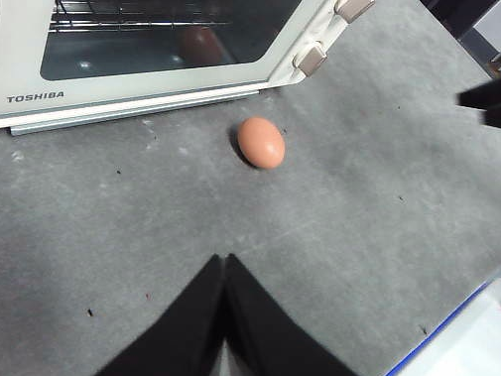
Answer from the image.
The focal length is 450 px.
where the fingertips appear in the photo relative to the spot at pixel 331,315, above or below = above
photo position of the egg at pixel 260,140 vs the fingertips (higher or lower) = higher
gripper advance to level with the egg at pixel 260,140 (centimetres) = 32.4
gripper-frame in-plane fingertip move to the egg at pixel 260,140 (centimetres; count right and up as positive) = (3.5, -7.0)
